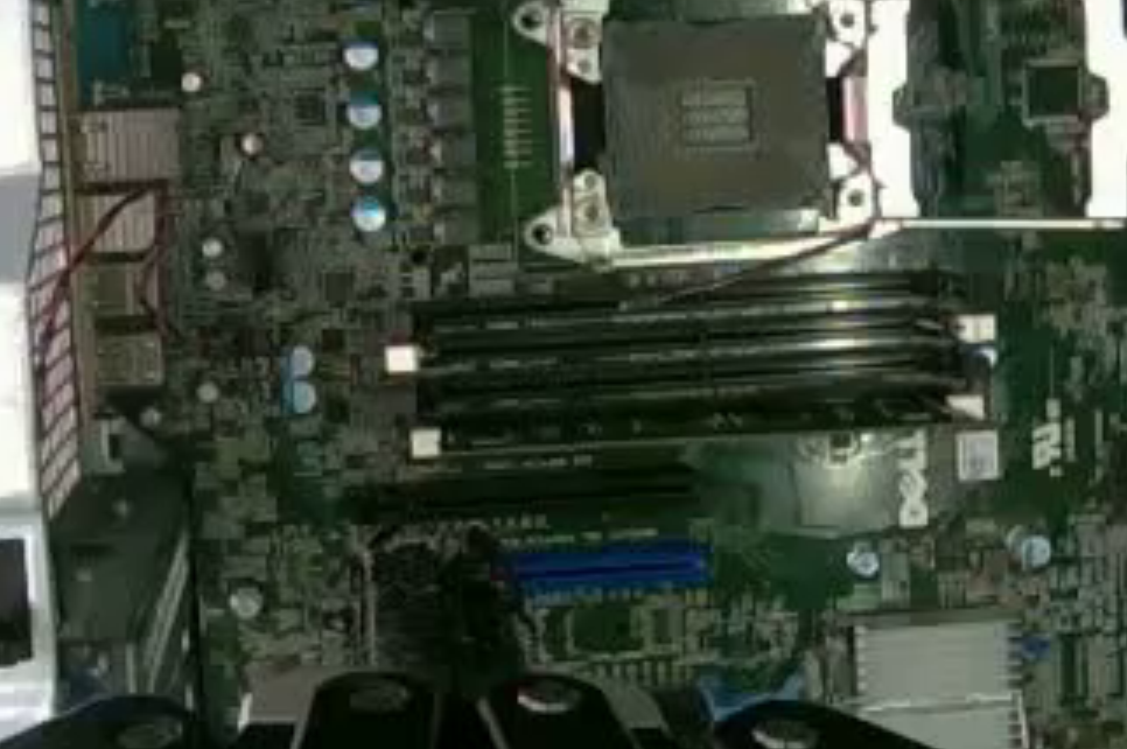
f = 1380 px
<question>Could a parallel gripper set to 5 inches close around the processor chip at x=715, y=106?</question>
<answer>Yes</answer>
